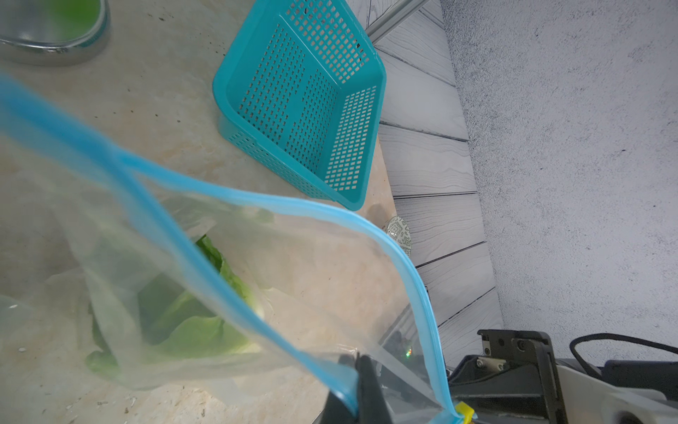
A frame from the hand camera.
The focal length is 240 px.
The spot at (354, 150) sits 18.0 inches from the camera.
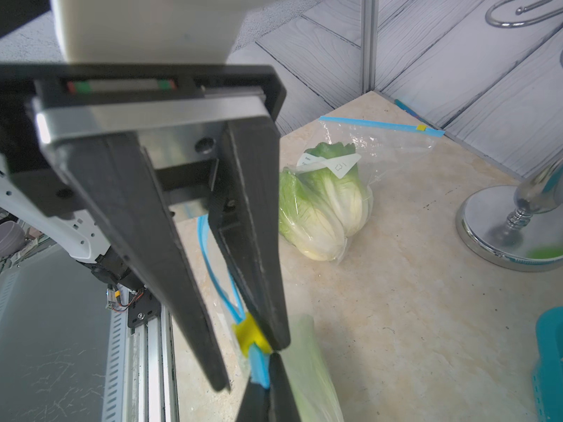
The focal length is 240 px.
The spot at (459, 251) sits 15.5 inches from the camera.
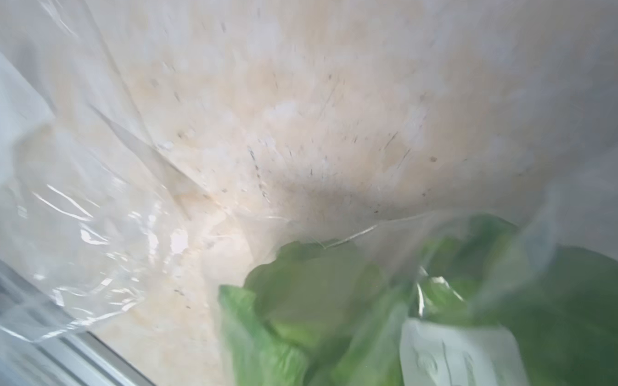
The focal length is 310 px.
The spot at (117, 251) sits 10.2 inches from the camera.
